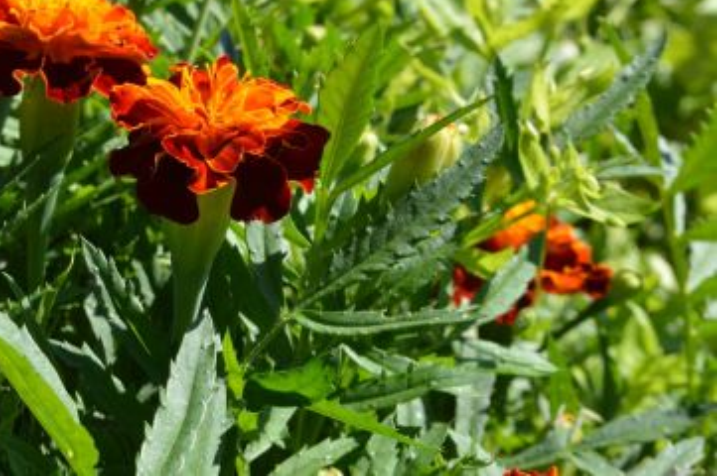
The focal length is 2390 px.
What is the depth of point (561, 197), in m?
0.56
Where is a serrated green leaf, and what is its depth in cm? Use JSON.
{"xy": [402, 225], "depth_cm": 48.8}
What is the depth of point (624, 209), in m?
0.57
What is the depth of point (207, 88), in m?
0.49
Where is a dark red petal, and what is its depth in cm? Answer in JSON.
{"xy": [157, 177], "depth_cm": 47.1}
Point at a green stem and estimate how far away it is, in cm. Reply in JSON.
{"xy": [56, 151], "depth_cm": 52.4}
